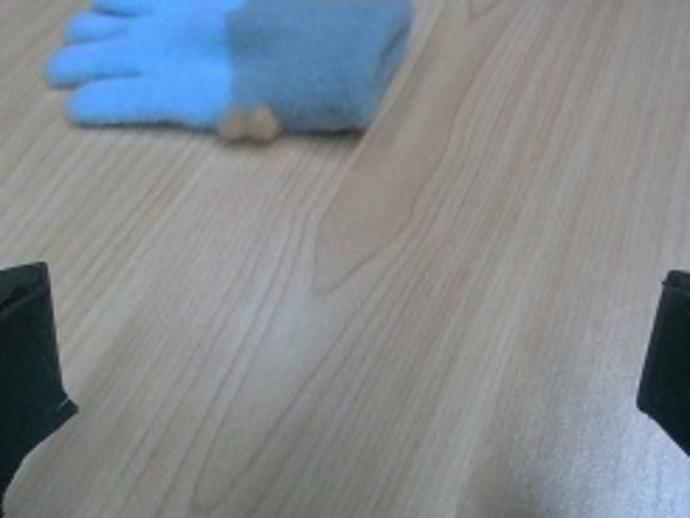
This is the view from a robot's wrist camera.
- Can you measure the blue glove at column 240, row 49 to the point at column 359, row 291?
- 97 millimetres
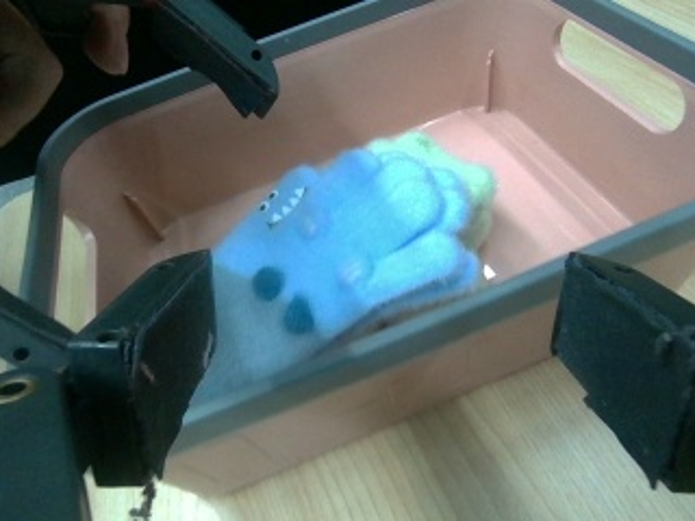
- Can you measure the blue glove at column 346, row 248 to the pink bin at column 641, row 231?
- 96 millimetres
